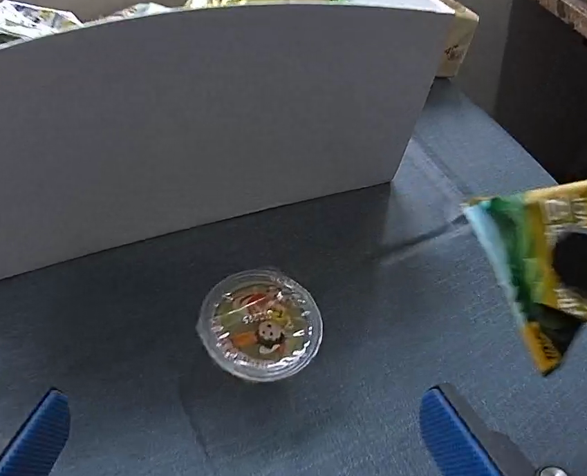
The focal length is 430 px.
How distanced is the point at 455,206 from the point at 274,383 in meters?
0.170

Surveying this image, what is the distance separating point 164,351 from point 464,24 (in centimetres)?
37.2

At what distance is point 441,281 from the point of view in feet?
0.746

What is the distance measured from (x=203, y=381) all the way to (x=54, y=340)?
72 millimetres

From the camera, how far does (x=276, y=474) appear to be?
0.494 feet

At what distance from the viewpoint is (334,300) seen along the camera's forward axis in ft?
0.681

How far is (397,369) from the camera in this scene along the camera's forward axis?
189 millimetres

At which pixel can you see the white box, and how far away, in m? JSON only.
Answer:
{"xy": [132, 146], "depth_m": 0.163}

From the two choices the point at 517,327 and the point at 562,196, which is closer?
the point at 562,196

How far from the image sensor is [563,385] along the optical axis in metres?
0.197

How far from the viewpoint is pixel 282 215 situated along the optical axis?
0.237 meters

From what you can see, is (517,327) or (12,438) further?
(517,327)

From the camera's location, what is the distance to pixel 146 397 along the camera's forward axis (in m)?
0.160

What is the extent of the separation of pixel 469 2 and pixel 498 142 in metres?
0.301

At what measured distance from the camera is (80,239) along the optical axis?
18.7 centimetres

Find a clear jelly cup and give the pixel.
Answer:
[260,324]

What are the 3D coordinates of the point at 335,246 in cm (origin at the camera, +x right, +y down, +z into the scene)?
(2.3, 0.4, 22.9)

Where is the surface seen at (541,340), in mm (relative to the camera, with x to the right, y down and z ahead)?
(89, 34, 129)

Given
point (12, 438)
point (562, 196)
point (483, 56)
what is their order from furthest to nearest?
point (483, 56) > point (562, 196) > point (12, 438)
